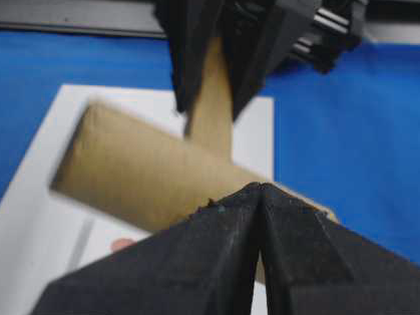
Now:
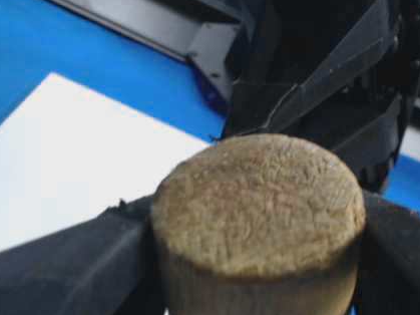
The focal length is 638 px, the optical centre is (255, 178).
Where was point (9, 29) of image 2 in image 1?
[19, 64]
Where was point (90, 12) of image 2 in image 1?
[80, 28]
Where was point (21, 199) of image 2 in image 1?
hidden
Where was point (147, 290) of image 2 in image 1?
on the gripper
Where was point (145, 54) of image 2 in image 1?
[137, 44]
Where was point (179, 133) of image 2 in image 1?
hidden
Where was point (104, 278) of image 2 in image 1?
on the gripper
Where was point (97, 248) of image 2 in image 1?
on the gripper
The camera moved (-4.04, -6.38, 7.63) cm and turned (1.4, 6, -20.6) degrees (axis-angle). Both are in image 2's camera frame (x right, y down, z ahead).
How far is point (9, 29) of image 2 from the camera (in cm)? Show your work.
Match in image 1: (19, 64)
Lens distortion: small
Without the rotation = (19, 64) rotated by (-1.4, -6, 20.6) degrees = (-2, -15)
Shift in y = -15 - 29 = -44 px
Pixels from centre = -15 - 178 = -193 px
Depth = (focal length × move down - pixels from centre × move ahead) / shift = (638 × (-6.38) - (-193) × 7.63) / (-44) = (-4070.44 - (-1472.59)) / (-44) = -2597.85 / (-44) = 59.0 cm
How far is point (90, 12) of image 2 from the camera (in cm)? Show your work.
Match in image 1: (80, 28)
Lens distortion: small
Without the rotation = (80, 28) rotated by (-1.4, -6, 20.6) degrees = (72, -25)
Shift in y = -25 - 12 = -37 px
Pixels from centre = -25 - 178 = -203 px
Depth = (focal length × move down - pixels from centre × move ahead) / shift = (638 × (-6.38) - (-203) × 7.63) / (-37) = (-4070.44 - (-1548.89)) / (-37) = -2521.55 / (-37) = 68.2 cm
